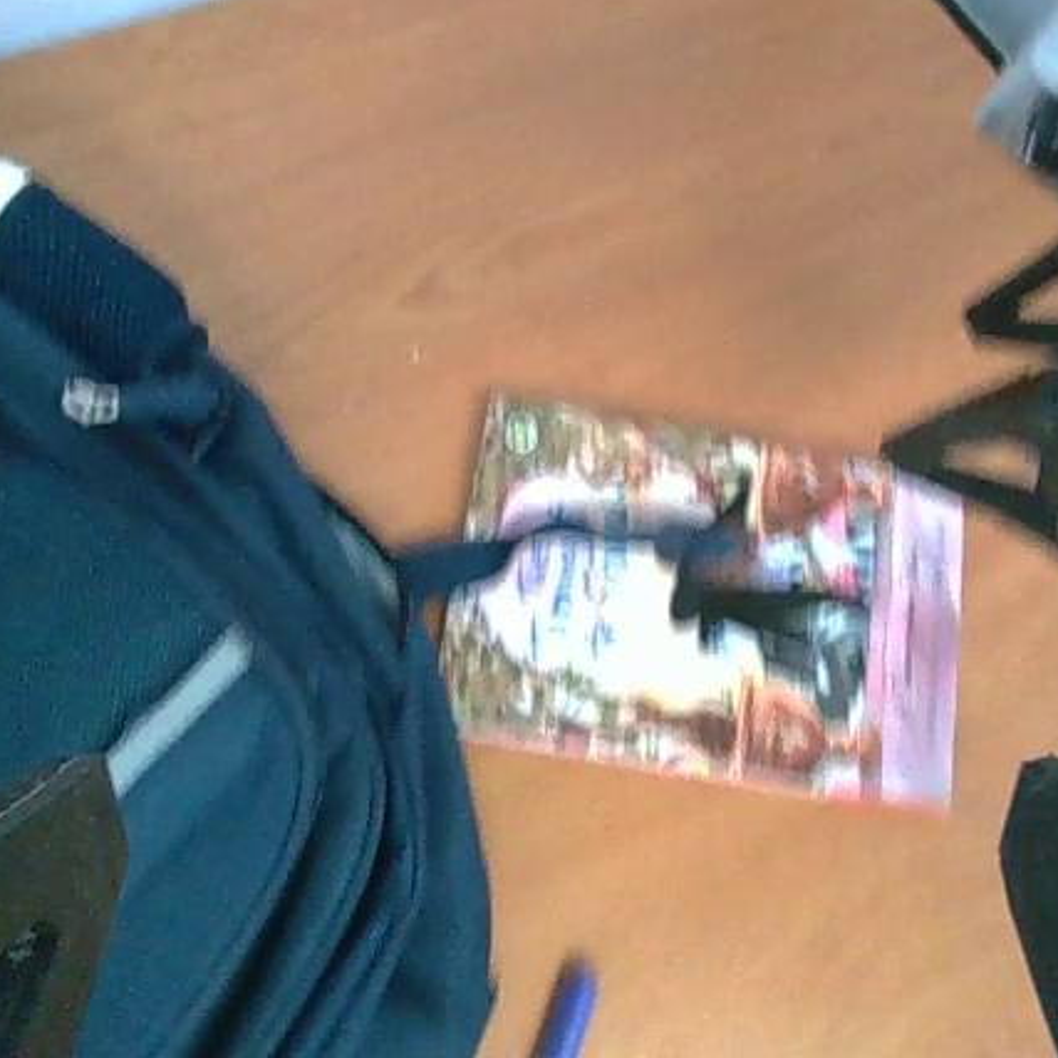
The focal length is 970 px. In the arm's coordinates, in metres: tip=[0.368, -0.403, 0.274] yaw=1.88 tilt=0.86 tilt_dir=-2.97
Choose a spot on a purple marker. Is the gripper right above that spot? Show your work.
Purple marker: at (573, 1002)
Spot straight below the gripper: (445, 869)
Error right in the picture ≈ 0.045 m
Error up in the picture ≈ -0.040 m
Picture right, in the arm's axes = (cos(yaw), sin(yaw)) = (cos(1.88), sin(1.88)) = (-0.304, 0.953)
Picture up, in the arm's axes = (-sin(yaw), cos(yaw)) = (-0.953, -0.304)
Move = error right * picture right + error up * picture up = 0.045 * (-0.304, 0.953) + (-0.040) * (-0.953, -0.304) = (0.024, 0.055) m
Target = tip + move = (0.368, -0.403) + (0.024, 0.055) = (0.392, -0.348) m
Distance to move = sqrt(0.024^2 + 0.055^2) = 0.060 m
Lined up (within 0.02 m)? 0.060 >= 0.02, so no
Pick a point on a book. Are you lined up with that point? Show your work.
Book: at (821, 697)
Spot straight below the gripper: (445, 869)
Error right in the picture ≈ 0.142 m
Error up in the picture ≈ 0.063 m
Picture right, in the arm's axes = (cos(yaw), sin(yaw)) = (cos(1.88), sin(1.88)) = (-0.304, 0.953)
Picture up, in the arm's axes = (-sin(yaw), cos(yaw)) = (-0.953, -0.304)
Move = error right * picture right + error up * picture up = 0.142 * (-0.304, 0.953) + 0.063 * (-0.953, -0.304) = (-0.103, 0.116) m
Target = tip + move = (0.368, -0.403) + (-0.103, 0.116) = (0.265, -0.287) m
Distance to move = sqrt((-0.103)^2 + 0.116^2) = 0.155 m
Lined up (within 0.02 m)? 0.155 >= 0.02, so no
